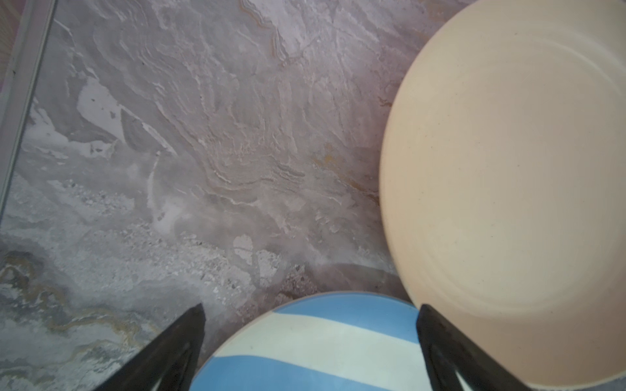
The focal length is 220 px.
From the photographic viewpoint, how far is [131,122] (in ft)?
0.419

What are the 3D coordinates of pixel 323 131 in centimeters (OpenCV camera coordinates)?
(0.8, -3.4, 13.5)

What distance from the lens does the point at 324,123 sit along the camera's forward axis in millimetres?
135

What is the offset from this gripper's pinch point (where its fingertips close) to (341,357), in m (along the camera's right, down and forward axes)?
(0.019, 0.040, 0.035)

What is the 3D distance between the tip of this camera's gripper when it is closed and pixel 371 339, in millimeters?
59

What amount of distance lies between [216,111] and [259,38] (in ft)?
0.162

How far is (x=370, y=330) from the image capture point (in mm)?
129

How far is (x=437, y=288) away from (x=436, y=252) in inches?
0.80

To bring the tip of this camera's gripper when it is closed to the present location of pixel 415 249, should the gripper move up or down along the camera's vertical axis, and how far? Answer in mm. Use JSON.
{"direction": "up", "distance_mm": 18}

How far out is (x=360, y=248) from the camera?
0.443ft

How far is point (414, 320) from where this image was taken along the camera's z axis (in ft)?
0.415

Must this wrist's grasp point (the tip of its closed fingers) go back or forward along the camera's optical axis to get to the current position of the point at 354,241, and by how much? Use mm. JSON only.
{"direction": "forward", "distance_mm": 41}

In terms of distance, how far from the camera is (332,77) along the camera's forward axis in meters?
0.136

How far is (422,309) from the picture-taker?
9.3cm

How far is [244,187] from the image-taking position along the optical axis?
0.131 meters

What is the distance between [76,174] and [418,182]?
201mm

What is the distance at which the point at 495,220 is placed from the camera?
0.457 ft

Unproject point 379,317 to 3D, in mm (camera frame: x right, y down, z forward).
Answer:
(39, 68, 126)

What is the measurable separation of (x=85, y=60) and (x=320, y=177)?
15.0 centimetres

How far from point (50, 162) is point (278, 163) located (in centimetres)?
12.9

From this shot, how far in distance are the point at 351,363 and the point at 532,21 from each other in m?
0.212

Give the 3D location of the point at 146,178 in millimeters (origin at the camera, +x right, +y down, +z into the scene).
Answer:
(-96, -7, 128)
